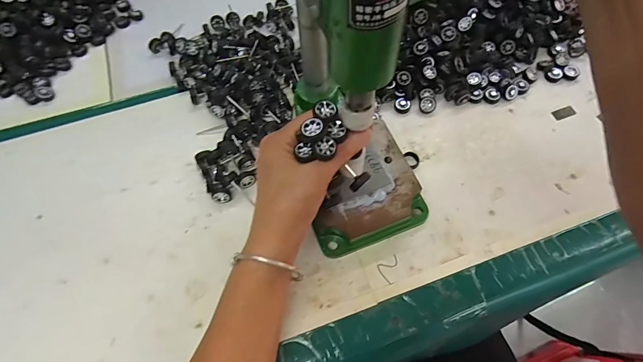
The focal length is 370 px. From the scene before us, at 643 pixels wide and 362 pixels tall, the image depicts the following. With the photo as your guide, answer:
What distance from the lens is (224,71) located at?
438 millimetres

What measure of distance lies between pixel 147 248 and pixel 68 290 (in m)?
0.078

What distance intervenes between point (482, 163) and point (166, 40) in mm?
428

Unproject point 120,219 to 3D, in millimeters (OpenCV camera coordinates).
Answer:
(-210, 41, 389)

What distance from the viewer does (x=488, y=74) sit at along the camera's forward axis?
45.7 centimetres

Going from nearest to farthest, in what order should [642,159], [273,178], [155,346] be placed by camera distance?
[642,159] < [273,178] < [155,346]

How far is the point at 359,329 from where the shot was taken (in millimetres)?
338

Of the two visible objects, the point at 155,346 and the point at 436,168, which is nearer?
the point at 155,346

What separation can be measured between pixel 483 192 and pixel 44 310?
451mm

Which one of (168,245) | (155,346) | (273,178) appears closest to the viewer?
(273,178)

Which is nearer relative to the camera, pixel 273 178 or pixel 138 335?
pixel 273 178

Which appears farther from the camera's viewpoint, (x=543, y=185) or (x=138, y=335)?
(x=543, y=185)

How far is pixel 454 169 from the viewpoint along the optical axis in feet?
1.338

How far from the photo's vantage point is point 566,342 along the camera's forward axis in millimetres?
904

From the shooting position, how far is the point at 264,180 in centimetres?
29.3

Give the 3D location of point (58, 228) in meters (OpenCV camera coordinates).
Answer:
(-0.270, 0.048, 0.385)

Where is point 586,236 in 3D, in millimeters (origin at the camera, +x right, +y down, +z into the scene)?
(267, 56, 368)

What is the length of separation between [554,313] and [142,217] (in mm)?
1141

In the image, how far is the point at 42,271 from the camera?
0.368 metres

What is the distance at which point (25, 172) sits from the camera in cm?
40.2

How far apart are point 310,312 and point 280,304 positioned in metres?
0.063

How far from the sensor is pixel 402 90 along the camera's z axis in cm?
44.3

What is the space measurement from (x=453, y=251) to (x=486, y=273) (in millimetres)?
36
